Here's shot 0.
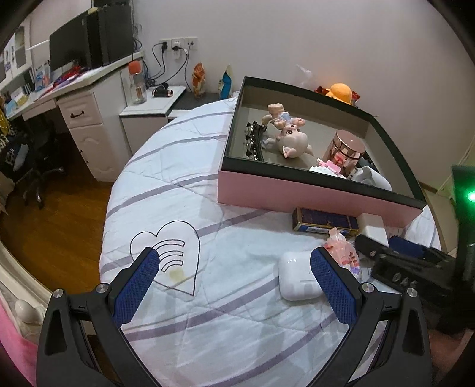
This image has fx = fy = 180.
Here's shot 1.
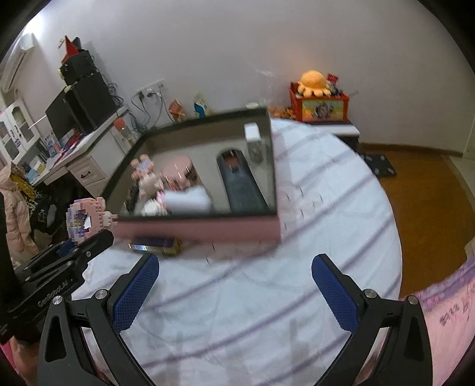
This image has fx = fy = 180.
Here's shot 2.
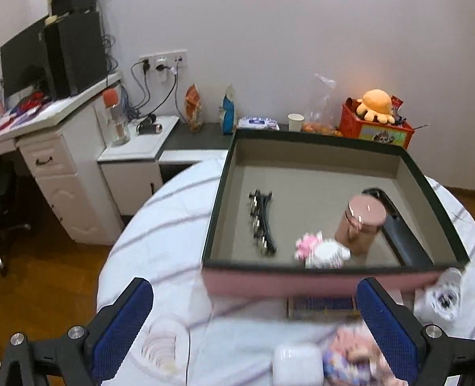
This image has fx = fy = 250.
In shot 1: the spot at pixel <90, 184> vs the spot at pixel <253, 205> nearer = the spot at pixel <253, 205>
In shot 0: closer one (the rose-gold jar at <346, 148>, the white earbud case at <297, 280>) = the white earbud case
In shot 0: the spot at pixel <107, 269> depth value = 128 mm
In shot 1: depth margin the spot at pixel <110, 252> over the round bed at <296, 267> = 66 mm
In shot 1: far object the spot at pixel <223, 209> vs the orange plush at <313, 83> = the orange plush at <313, 83>
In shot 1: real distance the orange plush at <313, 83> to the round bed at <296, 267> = 978 mm
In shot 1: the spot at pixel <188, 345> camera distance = 143 mm
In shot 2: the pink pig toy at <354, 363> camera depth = 148 mm
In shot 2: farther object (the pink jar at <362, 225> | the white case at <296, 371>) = the pink jar
